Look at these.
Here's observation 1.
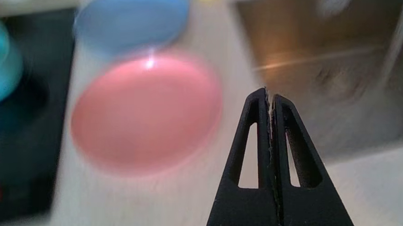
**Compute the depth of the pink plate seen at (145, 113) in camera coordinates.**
Approximately 17.4 inches.

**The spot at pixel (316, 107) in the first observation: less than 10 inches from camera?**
No.

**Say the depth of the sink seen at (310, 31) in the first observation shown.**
Approximately 28.0 inches.

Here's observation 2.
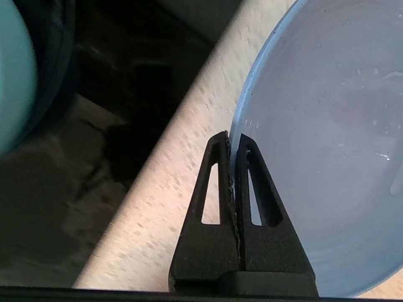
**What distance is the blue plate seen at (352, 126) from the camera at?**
Approximately 7.0 inches.

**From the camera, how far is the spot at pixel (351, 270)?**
Approximately 7.5 inches.

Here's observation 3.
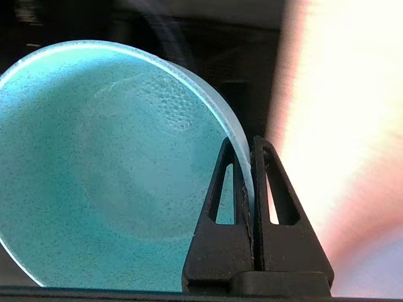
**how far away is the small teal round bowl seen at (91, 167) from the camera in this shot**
Approximately 7.6 inches.

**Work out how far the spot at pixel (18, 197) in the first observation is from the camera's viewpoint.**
Approximately 15.0 inches.

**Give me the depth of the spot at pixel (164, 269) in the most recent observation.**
Approximately 7.3 inches.

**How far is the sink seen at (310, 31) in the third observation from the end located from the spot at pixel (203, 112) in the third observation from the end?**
Approximately 17.6 inches.

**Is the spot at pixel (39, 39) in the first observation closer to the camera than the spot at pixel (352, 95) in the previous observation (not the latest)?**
No.

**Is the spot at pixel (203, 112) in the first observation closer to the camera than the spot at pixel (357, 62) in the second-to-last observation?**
No.

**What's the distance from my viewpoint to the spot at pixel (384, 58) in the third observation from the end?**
Approximately 29.2 inches.

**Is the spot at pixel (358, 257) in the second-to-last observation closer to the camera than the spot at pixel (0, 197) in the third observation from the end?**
Yes.

